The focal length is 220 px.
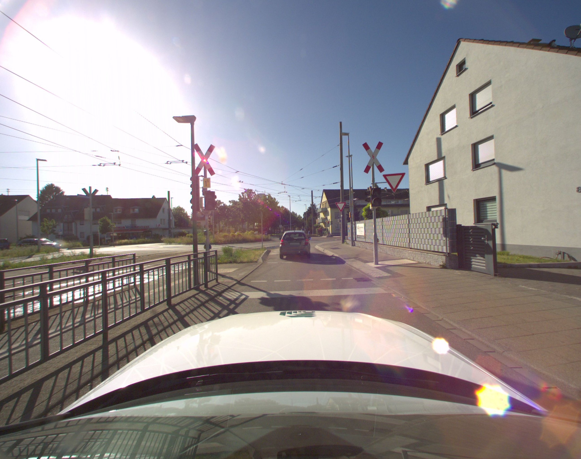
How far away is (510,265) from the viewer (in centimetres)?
707

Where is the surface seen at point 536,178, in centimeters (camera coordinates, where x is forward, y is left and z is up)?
(896, -996, 201)

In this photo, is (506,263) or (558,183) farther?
(558,183)

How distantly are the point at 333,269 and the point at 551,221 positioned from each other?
8.74m

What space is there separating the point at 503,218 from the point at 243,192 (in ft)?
185

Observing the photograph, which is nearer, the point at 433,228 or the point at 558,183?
the point at 433,228

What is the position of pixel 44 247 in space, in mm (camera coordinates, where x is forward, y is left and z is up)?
(22965, 26384, -2010)

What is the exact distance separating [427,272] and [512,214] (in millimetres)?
6884

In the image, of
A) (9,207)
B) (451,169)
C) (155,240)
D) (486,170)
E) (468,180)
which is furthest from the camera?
(9,207)

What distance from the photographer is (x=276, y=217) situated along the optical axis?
7885cm

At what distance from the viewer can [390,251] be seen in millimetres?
10819

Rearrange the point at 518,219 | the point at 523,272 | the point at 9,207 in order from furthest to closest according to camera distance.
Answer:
the point at 9,207 > the point at 518,219 > the point at 523,272

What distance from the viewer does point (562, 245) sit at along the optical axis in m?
8.18

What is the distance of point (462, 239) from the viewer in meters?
6.80

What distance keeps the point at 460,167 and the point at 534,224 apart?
15.5 feet

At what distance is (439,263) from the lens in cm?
742

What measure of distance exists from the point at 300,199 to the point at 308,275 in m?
25.1

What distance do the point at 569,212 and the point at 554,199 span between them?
70cm

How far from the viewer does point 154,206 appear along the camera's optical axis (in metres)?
52.9

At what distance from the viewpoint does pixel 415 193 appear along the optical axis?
16260mm

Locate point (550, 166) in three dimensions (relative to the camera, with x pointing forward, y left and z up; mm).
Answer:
(8463, -9951, 2387)

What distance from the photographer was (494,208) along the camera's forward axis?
35.9 ft

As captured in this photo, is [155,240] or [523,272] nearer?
[523,272]
